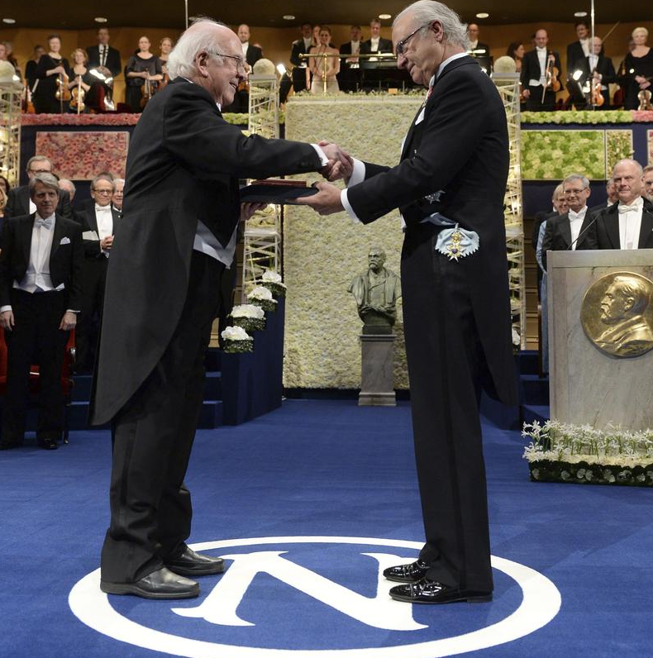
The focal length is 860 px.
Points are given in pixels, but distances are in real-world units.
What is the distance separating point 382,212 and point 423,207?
0.39 feet

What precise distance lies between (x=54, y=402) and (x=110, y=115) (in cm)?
801

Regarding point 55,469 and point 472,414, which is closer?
point 472,414

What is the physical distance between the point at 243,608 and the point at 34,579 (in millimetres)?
699

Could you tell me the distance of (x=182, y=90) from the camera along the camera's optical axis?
2.38m

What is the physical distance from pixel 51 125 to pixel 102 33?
7.98 feet

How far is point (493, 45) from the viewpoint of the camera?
18210 millimetres

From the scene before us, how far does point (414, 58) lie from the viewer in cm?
247

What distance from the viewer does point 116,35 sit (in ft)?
60.4

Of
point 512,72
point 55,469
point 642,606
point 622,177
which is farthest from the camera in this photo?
point 512,72

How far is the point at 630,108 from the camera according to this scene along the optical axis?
13194 millimetres

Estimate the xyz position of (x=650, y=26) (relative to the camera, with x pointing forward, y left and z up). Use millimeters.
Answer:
(17570, -6621, 6164)

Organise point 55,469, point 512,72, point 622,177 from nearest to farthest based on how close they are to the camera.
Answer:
1. point 55,469
2. point 622,177
3. point 512,72

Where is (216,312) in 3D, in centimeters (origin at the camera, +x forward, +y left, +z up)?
(263, 34, 5)

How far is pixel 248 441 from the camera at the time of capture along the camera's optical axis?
20.3 ft

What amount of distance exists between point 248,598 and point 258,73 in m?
10.5

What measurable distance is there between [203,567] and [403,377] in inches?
359

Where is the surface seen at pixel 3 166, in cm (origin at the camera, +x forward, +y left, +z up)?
(1201, 451, 227)

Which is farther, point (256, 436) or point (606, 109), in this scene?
point (606, 109)

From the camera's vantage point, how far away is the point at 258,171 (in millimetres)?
2355

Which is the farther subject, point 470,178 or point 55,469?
point 55,469

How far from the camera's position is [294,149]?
2.39 m

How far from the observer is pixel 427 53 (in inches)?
96.6
